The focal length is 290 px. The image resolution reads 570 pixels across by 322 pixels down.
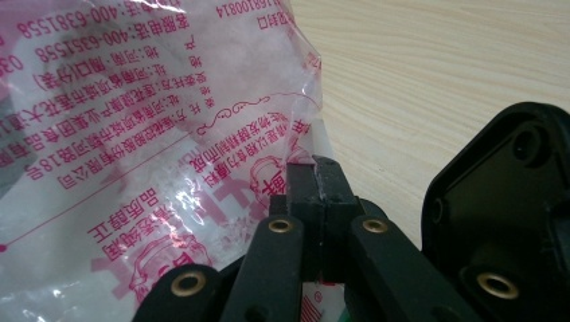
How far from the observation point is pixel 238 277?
0.055m

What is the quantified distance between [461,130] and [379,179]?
7.8 cm

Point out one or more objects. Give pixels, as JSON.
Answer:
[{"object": "printed film", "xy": [135, 134]}]

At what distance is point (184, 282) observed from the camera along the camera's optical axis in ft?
0.189

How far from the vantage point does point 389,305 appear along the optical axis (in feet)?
0.167

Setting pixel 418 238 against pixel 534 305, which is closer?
pixel 534 305

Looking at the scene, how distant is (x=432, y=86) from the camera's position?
26.4 cm

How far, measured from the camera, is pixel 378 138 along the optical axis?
0.253 metres

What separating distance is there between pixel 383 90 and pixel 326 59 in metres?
0.078

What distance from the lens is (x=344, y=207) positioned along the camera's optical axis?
0.268 ft

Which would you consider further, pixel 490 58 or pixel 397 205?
pixel 490 58

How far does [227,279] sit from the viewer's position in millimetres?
64

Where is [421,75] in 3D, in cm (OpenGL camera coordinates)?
(12.8, 8.0, -27.3)

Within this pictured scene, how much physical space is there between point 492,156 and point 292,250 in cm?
6.5

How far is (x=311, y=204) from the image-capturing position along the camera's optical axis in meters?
0.083

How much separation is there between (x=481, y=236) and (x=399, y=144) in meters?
0.170

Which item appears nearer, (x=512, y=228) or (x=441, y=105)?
(x=512, y=228)

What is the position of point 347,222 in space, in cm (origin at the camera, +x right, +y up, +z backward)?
(1.8, -1.7, -8.2)
